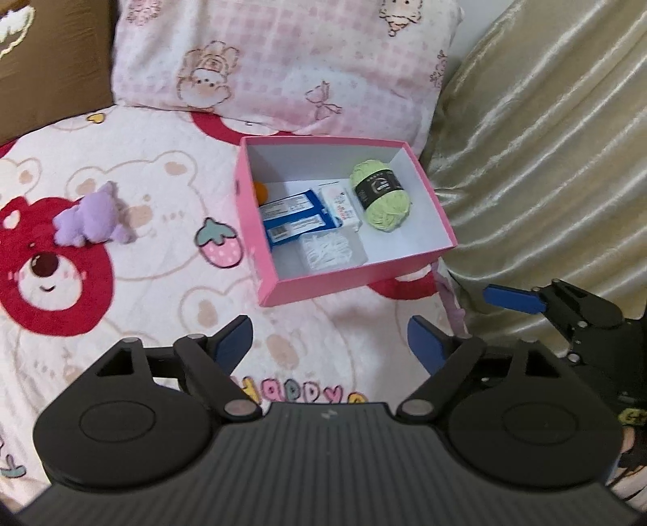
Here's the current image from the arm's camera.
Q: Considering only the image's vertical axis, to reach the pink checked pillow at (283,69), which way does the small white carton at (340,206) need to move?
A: up
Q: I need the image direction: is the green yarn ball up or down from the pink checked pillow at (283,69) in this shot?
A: down
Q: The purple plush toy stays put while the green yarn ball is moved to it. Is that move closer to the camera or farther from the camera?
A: closer
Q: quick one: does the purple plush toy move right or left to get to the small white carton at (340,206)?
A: right
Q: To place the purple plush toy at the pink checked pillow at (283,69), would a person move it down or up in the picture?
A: up
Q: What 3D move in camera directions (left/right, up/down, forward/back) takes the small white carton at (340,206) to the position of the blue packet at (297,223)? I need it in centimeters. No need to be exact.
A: 6 to the left, 3 down, 4 back
